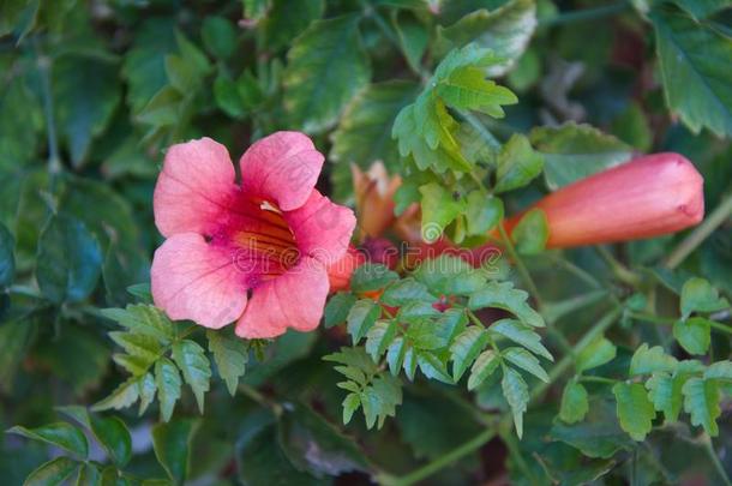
### Looking at this picture, how long is the flower center at pixel 264,240?
2.1 cm.

### Edge to edge, how wide is the flower center at pixel 264,240?
1.5 cm.

### What's the z-distance of the pink petal at pixel 193,187 from the camera?
32.7 cm.

### The flower tube at pixel 623,203 width?
2.0 cm.

### Ignore everything else; how wide is the pink trumpet flower at pixel 247,235?
4.5 cm.

